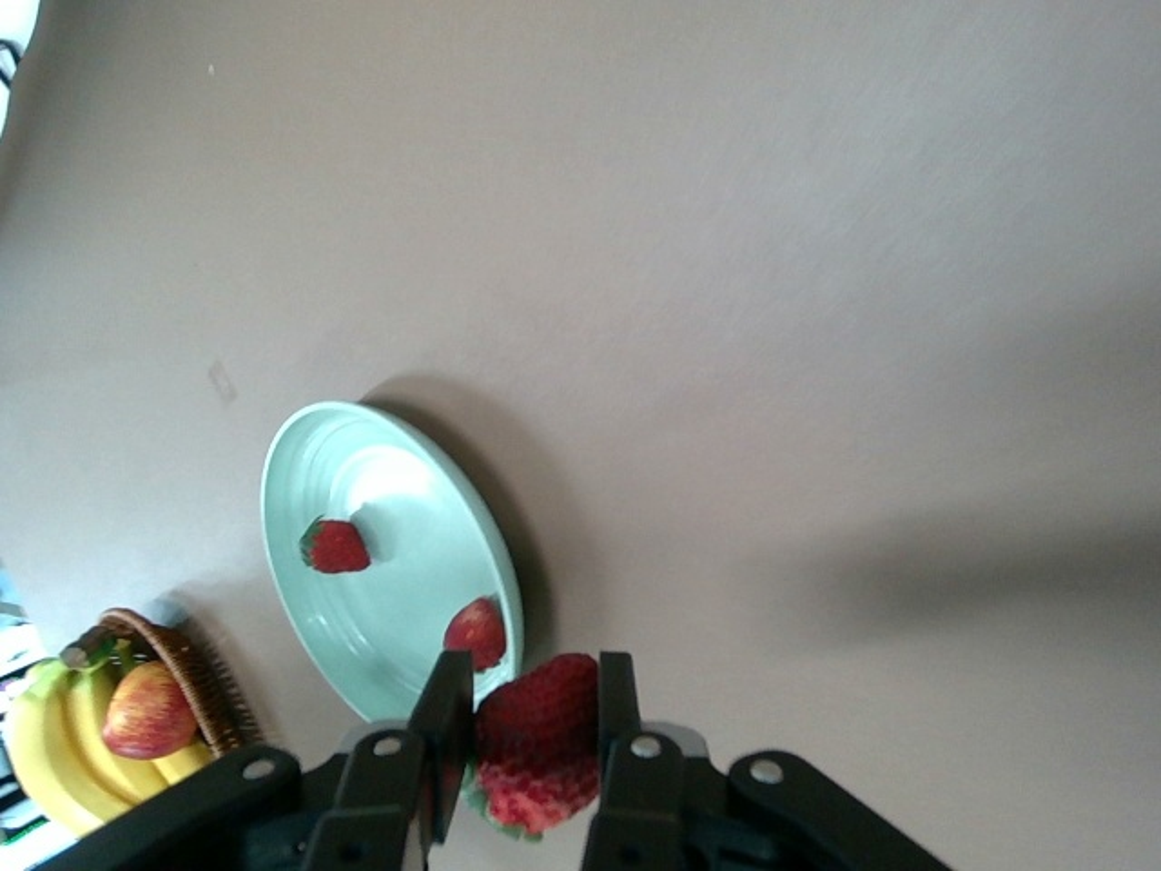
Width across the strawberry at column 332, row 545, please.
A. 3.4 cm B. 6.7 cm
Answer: A. 3.4 cm
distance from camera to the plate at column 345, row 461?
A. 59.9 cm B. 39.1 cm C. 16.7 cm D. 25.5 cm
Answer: B. 39.1 cm
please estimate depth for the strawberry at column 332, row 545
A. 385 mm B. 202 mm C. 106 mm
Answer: A. 385 mm
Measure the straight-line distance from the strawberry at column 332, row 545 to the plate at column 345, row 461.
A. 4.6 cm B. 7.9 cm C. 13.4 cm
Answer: A. 4.6 cm
